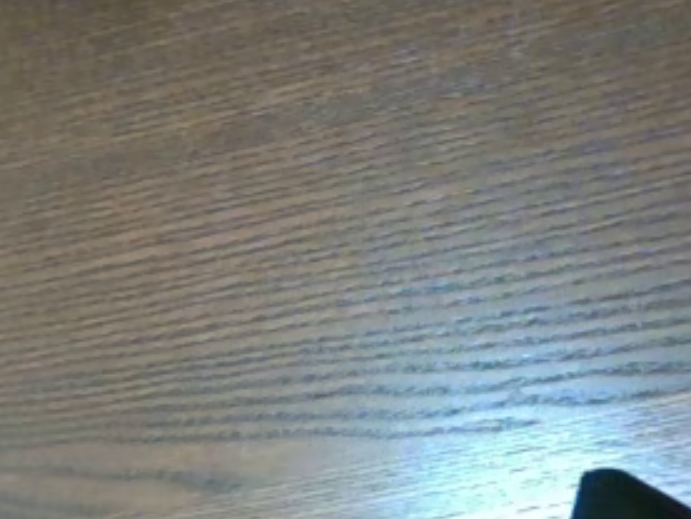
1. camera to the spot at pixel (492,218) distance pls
~8.2 in.
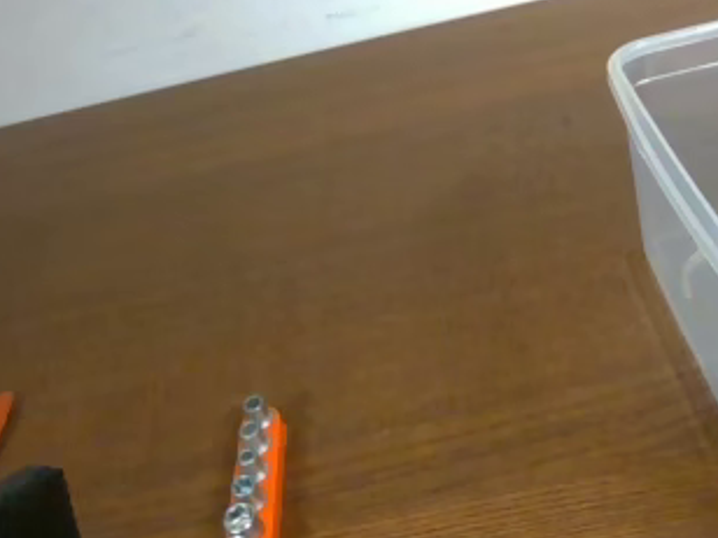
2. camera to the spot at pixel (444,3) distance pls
~22.9 in.
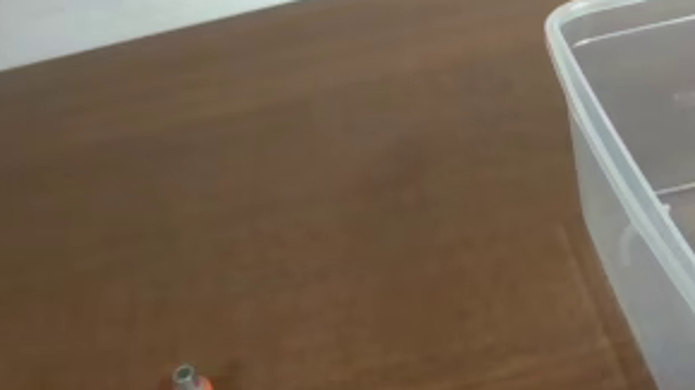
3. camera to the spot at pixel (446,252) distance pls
~14.0 in.
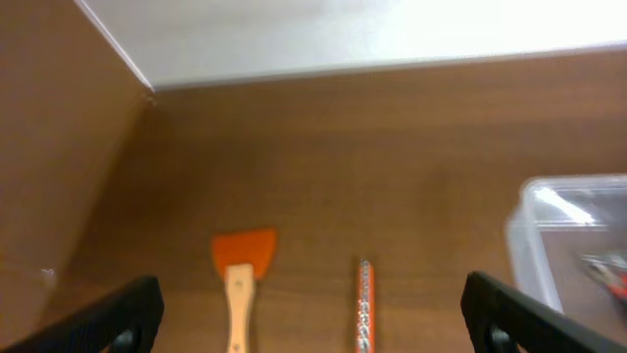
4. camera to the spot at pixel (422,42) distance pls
~21.4 in.
